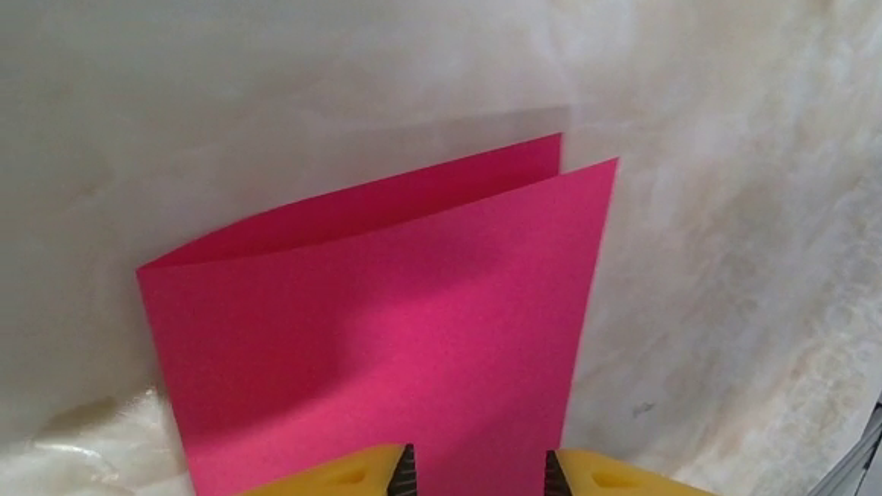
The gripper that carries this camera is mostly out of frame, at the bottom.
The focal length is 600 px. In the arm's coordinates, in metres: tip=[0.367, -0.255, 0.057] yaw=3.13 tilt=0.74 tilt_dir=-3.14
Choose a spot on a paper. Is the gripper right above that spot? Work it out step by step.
Paper: at (400, 309)
Spot straight below the gripper: (352, 368)
Offset right in the image: about 0.012 m
Offset up in the image: about 0.009 m
Image right, in the arm's axes = (cos(yaw), sin(yaw)) = (cos(3.13), sin(3.13)) = (-1.000, 0.012)
Image up, in the arm's axes = (-sin(yaw), cos(yaw)) = (-0.012, -1.000)
Move = offset right * image right + offset up * image up = 0.012 * (-1.000, 0.012) + 0.009 * (-0.012, -1.000) = (-0.012, -0.009) m
Goal = tip + move = (0.367, -0.255) + (-0.012, -0.009) = (0.355, -0.264) m
Length of the move = sqrt((-0.012)^2 + (-0.009)^2) = 0.015 m
Lined up (within 0.02 m)? 0.015 < 0.02, so yes
